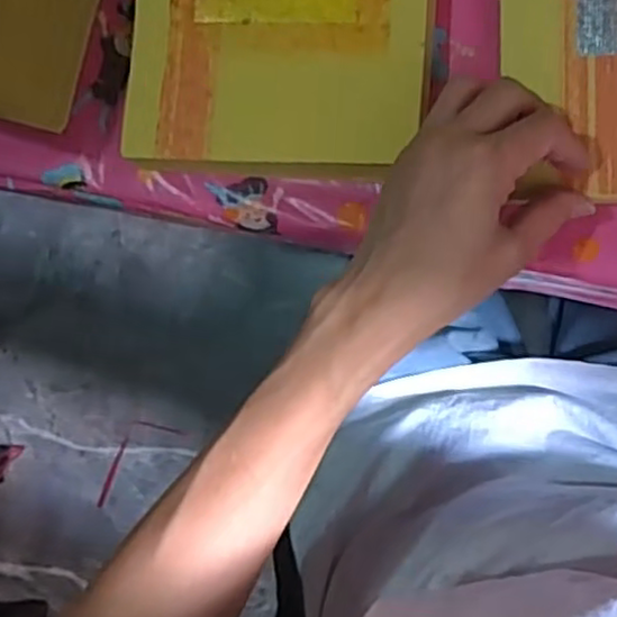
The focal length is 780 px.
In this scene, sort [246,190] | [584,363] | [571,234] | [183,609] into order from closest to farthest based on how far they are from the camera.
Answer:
[183,609], [571,234], [246,190], [584,363]

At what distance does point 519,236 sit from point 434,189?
0.051 meters

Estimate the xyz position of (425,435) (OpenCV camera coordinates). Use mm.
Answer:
(83, 87, 536)

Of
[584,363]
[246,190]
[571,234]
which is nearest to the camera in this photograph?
[571,234]

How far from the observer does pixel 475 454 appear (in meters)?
0.530

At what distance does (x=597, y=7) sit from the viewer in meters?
0.364

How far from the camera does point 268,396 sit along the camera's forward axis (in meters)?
0.347

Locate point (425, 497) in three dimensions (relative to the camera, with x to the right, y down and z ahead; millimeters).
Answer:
(80, 125, 519)

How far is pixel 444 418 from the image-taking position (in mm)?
543

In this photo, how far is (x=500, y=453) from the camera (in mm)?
531

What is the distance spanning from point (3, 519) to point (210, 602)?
1103 millimetres

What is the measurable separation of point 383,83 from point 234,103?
0.264 feet

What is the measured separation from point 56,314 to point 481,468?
3.125 ft

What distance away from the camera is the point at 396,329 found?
1.084ft

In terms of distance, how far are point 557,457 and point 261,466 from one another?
0.873 ft

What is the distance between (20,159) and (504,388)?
351mm

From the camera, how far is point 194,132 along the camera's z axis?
0.417 metres

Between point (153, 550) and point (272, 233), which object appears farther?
point (272, 233)

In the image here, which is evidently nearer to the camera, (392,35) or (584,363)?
(392,35)

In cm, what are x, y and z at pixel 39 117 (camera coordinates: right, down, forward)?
(-14.9, -11.0, 46.0)

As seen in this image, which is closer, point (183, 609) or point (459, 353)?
point (183, 609)

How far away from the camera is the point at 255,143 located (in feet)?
1.333

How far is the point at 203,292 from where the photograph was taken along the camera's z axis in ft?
4.074
